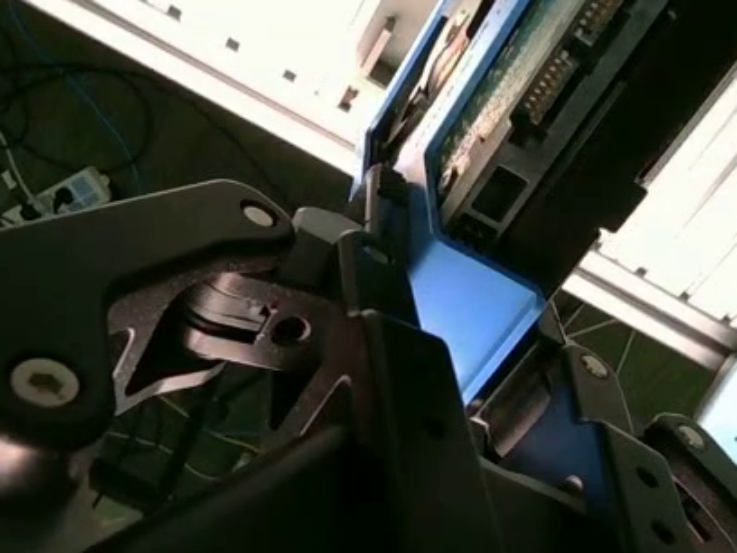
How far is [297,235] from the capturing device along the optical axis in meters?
0.12

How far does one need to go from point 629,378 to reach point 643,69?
1562 mm

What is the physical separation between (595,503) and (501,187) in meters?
0.06

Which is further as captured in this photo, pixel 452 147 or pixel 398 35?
pixel 398 35

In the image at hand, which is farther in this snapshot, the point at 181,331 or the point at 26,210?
the point at 26,210

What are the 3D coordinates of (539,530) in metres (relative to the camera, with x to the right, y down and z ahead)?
(0.021, 0.031, 0.087)

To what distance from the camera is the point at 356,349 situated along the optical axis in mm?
94

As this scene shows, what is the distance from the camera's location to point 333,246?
0.12 meters

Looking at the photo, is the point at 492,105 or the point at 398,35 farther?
the point at 398,35

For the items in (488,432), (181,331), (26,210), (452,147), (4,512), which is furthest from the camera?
(26,210)

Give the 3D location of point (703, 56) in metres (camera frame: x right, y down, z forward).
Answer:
(0.053, -0.035, 0.113)

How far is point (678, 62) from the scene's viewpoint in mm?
114

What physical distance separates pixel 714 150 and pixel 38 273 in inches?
18.48

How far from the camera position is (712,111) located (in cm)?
44.9

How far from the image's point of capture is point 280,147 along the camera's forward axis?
4.412 feet

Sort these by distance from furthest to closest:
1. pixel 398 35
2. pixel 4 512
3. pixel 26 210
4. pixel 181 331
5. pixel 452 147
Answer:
1. pixel 26 210
2. pixel 398 35
3. pixel 452 147
4. pixel 181 331
5. pixel 4 512

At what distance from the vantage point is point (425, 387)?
0.09 metres

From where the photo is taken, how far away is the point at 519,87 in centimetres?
12.9

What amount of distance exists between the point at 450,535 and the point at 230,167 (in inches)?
53.00

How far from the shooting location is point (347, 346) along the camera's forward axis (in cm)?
9.7

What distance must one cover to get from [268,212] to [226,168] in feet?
4.25

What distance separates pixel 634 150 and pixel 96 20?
41.6cm

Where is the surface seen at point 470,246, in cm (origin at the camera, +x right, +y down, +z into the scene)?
(1.9, -0.5, 13.1)
